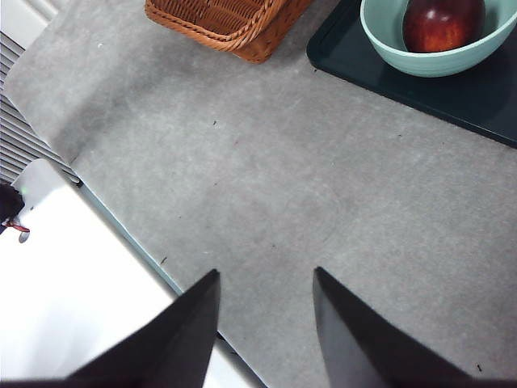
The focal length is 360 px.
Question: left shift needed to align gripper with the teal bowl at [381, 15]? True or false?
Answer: False

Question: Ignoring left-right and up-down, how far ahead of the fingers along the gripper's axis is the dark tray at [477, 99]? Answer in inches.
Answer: ~7.8 inches

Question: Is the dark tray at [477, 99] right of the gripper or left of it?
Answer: Right

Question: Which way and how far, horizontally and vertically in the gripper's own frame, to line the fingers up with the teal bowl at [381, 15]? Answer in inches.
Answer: Right: 4.0 inches and up: 4.0 inches

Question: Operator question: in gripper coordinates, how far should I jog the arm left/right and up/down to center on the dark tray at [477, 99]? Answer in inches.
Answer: Right: 6.7 inches and up: 1.4 inches

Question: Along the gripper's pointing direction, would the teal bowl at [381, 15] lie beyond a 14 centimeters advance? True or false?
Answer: True

